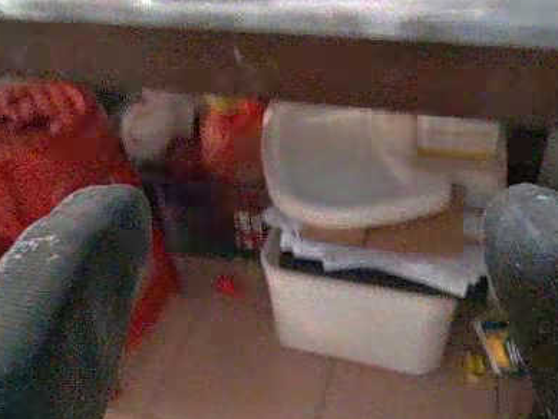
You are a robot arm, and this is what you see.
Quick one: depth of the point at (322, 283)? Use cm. 91.0 centimeters.
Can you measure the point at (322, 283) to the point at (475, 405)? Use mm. 326 millimeters.
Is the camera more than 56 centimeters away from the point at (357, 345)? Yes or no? Yes.
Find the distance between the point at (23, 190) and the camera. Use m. 0.792 meters.
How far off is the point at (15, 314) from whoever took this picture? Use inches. 2.5 inches.
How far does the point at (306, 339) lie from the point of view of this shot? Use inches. 40.5 inches.
